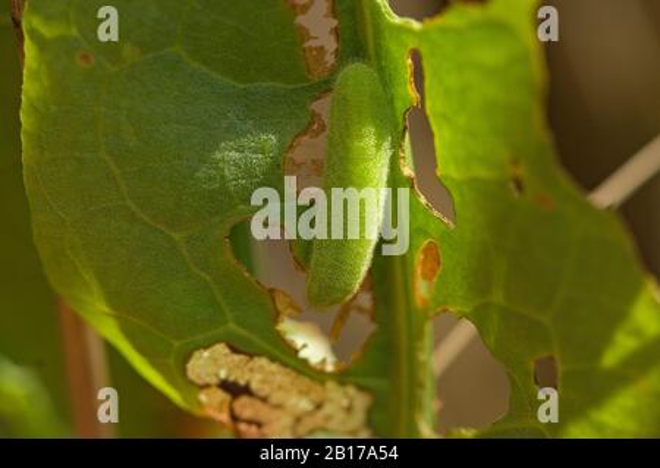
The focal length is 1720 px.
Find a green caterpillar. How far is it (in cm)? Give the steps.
Location: (354, 175)
Edges: (336, 301), (368, 66)
Size in pixels = sqrt((368 - 336)^2 + (301 - 66)^2) = 237 px
Real size ≈ 1.6 cm
Depth = focal length * real size / size in pixels = 1720 * 1.6 / 237 = 11.6 cm
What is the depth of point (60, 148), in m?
0.119
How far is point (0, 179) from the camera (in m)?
0.139
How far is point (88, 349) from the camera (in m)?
0.143
